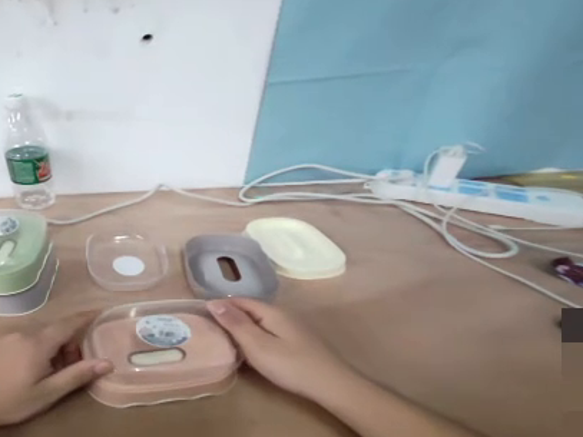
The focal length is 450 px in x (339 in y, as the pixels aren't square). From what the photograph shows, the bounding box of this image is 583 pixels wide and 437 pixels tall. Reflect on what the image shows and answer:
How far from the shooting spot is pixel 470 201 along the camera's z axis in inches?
31.34

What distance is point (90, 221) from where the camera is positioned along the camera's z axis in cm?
58.8

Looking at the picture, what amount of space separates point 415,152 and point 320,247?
0.345 metres

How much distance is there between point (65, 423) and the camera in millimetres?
329

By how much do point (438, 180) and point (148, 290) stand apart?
0.495 meters

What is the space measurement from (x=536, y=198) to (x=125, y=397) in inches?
26.63

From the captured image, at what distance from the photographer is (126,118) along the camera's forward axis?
2.080ft

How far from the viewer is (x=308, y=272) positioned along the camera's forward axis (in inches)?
22.71

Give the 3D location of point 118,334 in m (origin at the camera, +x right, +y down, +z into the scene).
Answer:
(-0.144, 0.139, 0.389)

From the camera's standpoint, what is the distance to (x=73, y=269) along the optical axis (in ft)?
1.653

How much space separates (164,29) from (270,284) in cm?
44.2

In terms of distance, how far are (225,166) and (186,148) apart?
0.077m

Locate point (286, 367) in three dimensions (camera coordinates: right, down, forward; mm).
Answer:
(-6, 145, 372)

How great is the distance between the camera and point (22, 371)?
0.996 ft

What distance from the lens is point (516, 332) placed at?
565 millimetres

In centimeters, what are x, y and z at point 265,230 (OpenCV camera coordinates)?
(-3.4, 2.0, 64.4)

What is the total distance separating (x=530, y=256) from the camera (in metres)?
0.693
